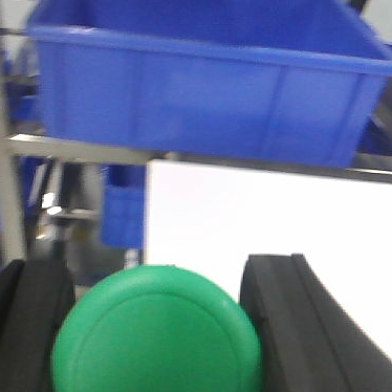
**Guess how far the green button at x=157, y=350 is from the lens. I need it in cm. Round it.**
9 centimetres.

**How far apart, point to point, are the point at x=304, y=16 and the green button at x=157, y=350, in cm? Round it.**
95 centimetres.

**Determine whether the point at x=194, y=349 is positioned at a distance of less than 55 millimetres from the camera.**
Nope.

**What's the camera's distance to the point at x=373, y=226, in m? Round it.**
0.65 metres.

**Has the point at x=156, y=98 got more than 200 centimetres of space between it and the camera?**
Nope.

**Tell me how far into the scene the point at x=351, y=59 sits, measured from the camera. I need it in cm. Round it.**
66 centimetres.

